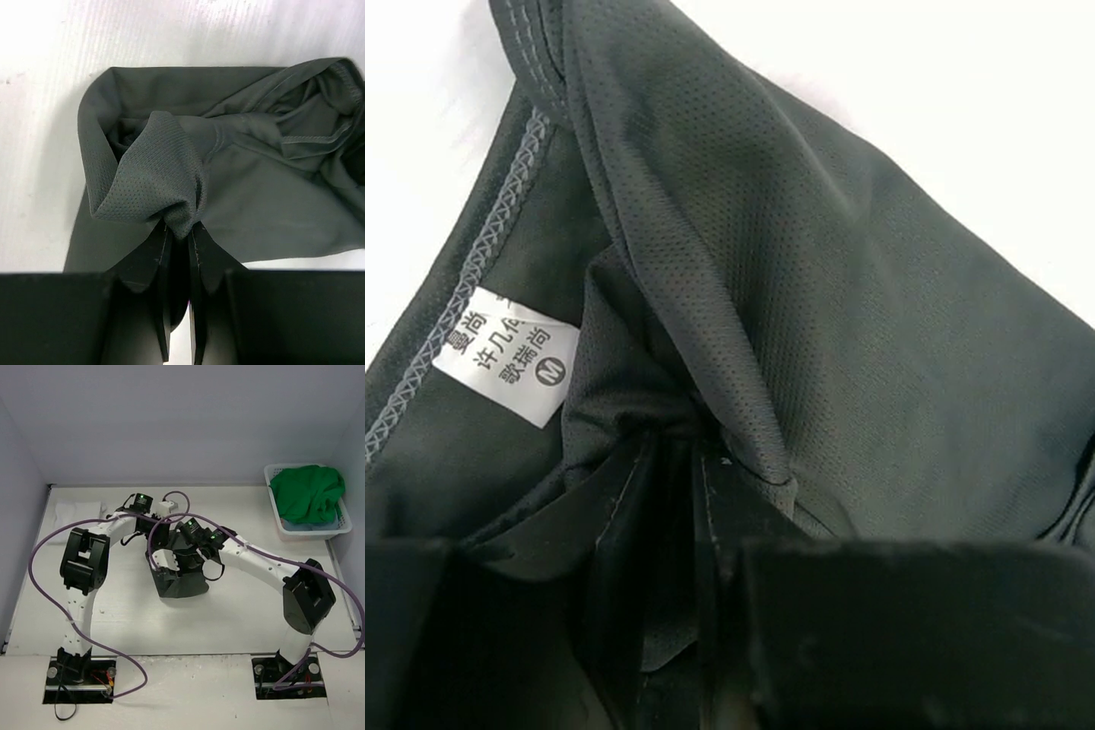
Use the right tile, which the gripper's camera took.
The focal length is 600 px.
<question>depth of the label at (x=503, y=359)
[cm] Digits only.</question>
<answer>13.2</answer>
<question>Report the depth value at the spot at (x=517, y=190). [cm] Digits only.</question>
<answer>12.6</answer>
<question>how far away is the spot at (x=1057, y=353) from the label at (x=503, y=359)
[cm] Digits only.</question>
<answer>17.4</answer>
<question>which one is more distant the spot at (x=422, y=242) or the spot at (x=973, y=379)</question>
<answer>spot at (x=973, y=379)</answer>
